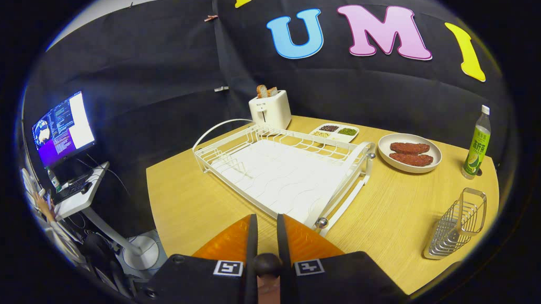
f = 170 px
> When you look at this picture and think about how far things are from the camera, which would you say is nearer, the spot at pixel <210, 200> or the spot at pixel <396, 95>?
It's the spot at pixel <210, 200>.
> What's the spatial distance between the spot at pixel <407, 168> and the white dish rack near <285, 173>? Roughly is fine.
It's about 31 cm.
> Please report the distance between the lens and the white plate near <410, 162>. Roughly is fine.
About 33 cm.
> Where in the image do you see the wooden table, and how far from the camera (in centimeters)?
<181, 203>, 38 cm
> Where in the image do you see a white toaster, and how far from the camera (in centimeters)?
<271, 109>, 60 cm
